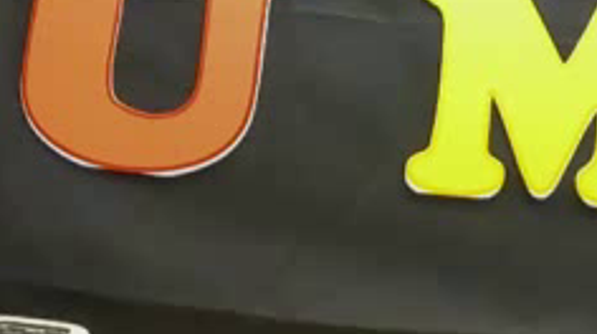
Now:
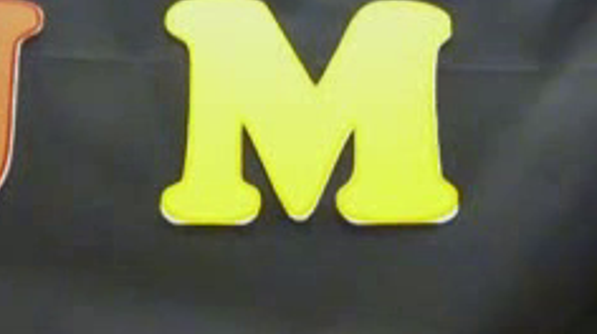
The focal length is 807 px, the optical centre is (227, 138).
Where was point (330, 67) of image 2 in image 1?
[578, 46]
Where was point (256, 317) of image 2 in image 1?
[486, 294]
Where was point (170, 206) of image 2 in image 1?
[414, 174]
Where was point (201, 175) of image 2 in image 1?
[447, 145]
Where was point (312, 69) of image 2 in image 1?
[562, 47]
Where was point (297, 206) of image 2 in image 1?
[538, 184]
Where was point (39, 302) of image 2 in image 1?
[273, 264]
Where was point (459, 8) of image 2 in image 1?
out of view
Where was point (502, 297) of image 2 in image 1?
out of view
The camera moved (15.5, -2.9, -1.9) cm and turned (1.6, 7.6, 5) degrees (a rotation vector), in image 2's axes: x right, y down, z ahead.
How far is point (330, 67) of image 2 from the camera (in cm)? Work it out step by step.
Same point in image 1: (578, 46)
Lens distortion: too large to triangulate
Depth by eye ≈ 90.9 cm
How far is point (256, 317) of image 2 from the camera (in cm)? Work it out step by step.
Same point in image 1: (486, 294)
Lens distortion: too large to triangulate
Depth by eye ≈ 85.1 cm
